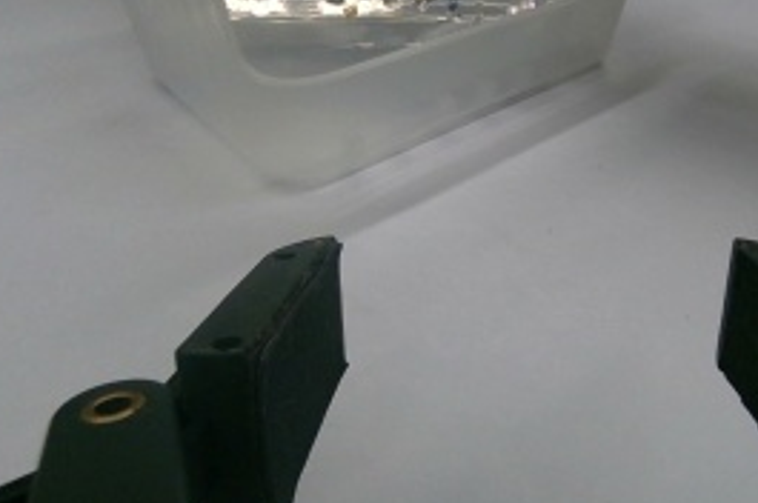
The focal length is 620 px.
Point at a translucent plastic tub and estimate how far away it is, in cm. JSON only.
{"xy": [347, 24], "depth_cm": 35.8}
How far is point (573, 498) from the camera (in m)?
0.166
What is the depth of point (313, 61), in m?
0.325
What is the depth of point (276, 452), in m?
0.071
